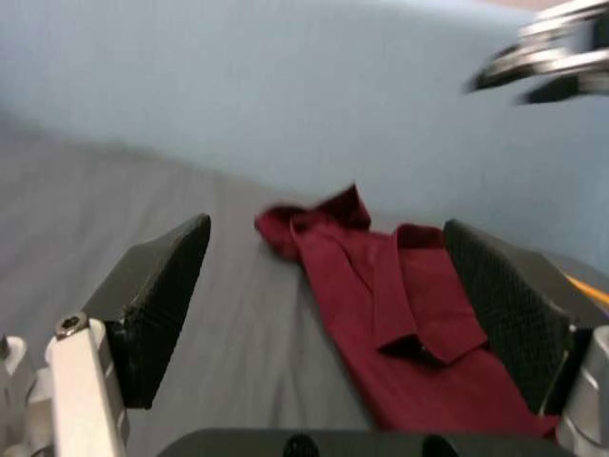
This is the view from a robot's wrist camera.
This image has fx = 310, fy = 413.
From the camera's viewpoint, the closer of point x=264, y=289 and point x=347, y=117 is point x=264, y=289.
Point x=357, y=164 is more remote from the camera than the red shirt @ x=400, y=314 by 36.9cm.
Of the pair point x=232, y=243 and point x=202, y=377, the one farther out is point x=232, y=243.
